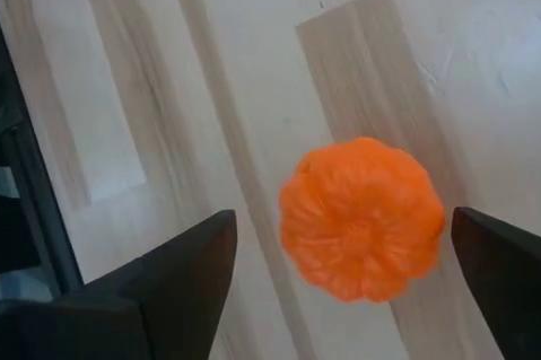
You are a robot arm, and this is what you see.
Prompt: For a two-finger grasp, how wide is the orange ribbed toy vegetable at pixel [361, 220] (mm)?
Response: 49 millimeters

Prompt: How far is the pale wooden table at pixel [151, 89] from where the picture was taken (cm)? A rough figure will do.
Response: 16 centimeters

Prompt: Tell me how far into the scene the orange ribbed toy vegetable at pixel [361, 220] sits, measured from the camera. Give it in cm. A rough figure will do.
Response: 10 centimeters

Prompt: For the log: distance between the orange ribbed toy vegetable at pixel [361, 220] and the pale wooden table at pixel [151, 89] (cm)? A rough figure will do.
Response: 11 centimeters

